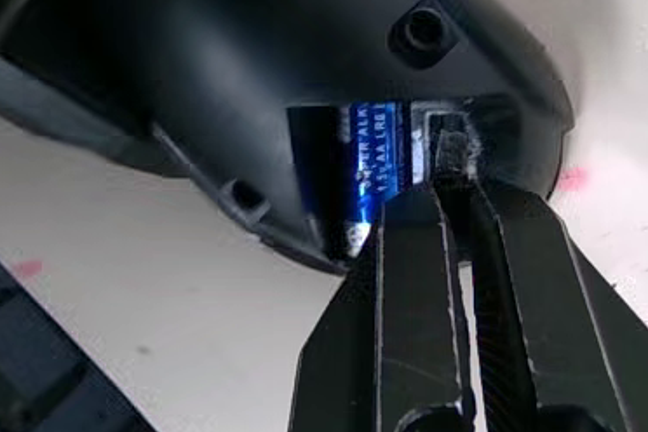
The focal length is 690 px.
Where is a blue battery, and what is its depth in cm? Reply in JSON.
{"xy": [371, 128], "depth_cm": 11.5}
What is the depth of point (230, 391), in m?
0.172
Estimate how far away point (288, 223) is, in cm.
11.9
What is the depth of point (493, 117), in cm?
11.1
